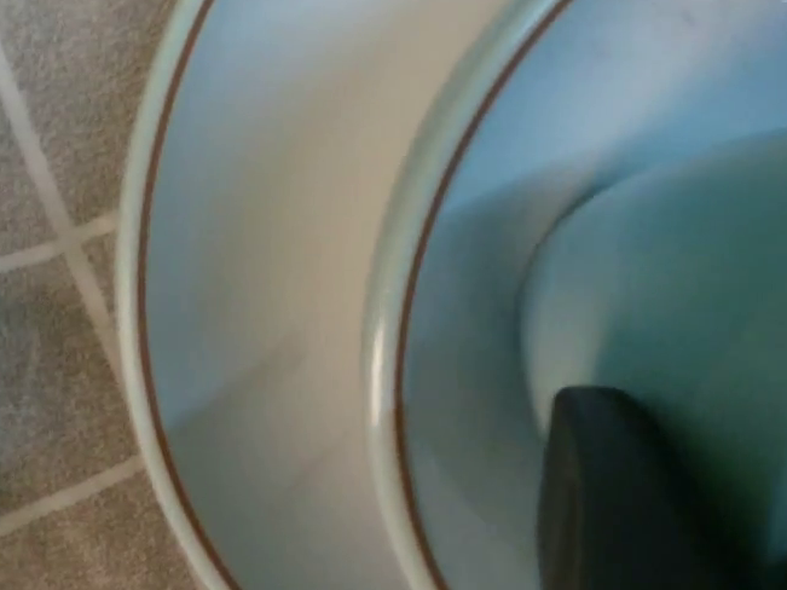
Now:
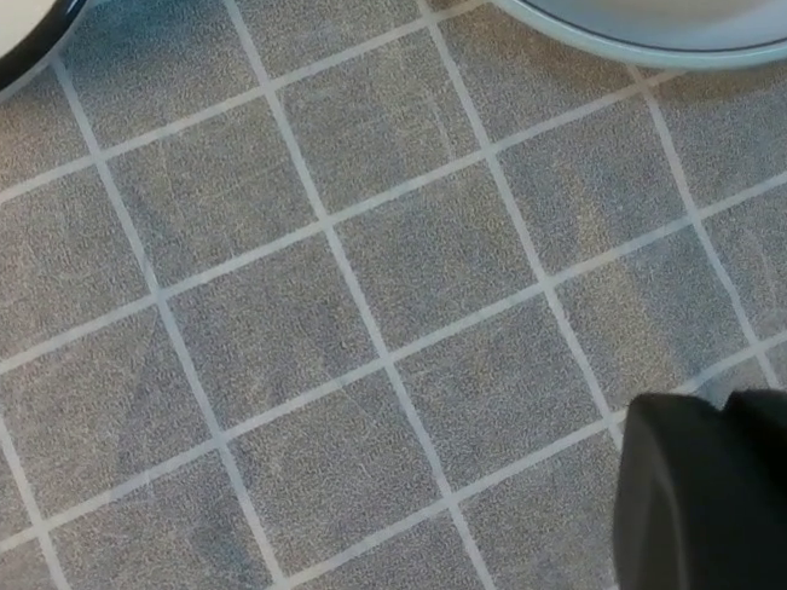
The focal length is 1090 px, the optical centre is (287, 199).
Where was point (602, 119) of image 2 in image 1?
out of view
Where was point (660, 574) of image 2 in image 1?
on the gripper
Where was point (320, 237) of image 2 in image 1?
out of view
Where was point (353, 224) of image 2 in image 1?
out of view
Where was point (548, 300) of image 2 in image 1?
out of view
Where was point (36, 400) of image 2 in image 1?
out of view
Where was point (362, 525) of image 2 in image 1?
out of view
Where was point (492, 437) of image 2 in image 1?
out of view
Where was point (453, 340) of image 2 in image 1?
out of view
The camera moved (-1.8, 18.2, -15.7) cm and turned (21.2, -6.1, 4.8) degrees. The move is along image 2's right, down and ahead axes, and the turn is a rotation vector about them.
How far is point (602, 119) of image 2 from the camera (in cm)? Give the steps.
In image 1: out of view, so can't triangulate
Depth by eye ≈ 29.9 cm
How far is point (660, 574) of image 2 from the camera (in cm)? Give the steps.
In image 1: it moves with the camera, so can't triangulate
Depth by eye ≈ 10.2 cm
